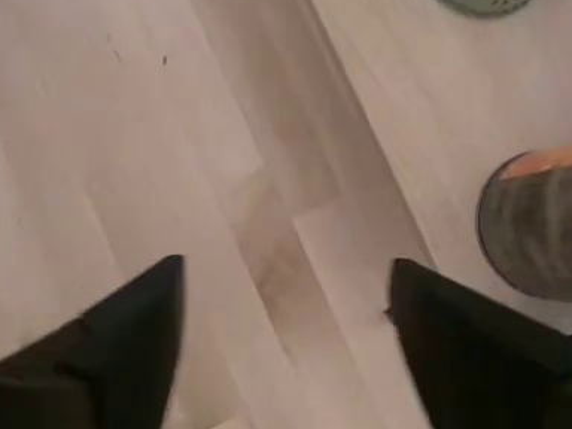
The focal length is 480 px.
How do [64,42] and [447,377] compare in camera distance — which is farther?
[64,42]

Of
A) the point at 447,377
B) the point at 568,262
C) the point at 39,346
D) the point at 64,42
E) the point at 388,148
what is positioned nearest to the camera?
the point at 39,346

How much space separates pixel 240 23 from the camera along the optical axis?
39.5 centimetres

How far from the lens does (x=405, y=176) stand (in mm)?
254

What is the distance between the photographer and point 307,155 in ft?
1.30

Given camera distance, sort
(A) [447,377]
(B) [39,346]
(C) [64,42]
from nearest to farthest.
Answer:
(B) [39,346], (A) [447,377], (C) [64,42]

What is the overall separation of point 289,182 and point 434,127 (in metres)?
0.16

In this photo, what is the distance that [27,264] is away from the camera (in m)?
0.37

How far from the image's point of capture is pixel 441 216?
0.832 feet

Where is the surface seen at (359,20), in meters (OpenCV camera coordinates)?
(0.039, -0.103, 0.255)

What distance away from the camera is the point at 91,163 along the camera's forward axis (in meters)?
0.38

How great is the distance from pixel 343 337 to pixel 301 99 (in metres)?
0.20

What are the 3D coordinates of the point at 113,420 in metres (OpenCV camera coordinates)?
(-0.023, 0.028, 0.063)

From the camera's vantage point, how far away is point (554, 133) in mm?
261

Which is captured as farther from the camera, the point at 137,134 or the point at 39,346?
the point at 137,134

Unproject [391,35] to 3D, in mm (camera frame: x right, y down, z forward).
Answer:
(55, -95, 257)

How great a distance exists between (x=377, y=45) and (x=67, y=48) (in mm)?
263

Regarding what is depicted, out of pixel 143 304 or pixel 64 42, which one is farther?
pixel 64 42

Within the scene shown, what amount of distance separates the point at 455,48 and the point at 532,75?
4.3 centimetres

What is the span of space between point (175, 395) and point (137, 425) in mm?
326

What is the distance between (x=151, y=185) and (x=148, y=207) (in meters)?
0.02

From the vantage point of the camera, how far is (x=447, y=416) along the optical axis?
0.09 metres

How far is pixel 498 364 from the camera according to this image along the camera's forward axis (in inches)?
2.84
